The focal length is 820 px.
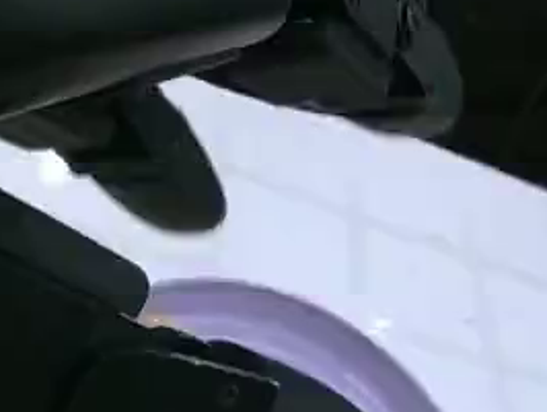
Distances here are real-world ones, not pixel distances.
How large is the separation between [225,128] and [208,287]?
0.599 ft

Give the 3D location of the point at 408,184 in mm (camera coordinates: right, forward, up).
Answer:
(93, 559, 15)

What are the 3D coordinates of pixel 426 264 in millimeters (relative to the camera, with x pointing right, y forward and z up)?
(95, 498, -36)

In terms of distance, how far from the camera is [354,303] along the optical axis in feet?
1.458

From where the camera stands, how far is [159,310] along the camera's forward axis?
1.170 ft

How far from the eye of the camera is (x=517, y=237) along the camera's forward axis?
0.562 metres

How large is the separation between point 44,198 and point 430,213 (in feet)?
0.835

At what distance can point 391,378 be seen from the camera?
1.229 feet

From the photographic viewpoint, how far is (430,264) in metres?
0.500

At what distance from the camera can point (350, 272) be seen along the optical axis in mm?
463

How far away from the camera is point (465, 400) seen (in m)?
0.420

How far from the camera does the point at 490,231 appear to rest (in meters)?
0.555

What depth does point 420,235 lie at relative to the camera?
518 millimetres

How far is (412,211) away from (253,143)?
4.48 inches

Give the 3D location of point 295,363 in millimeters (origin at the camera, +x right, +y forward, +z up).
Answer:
(10, 378, -74)
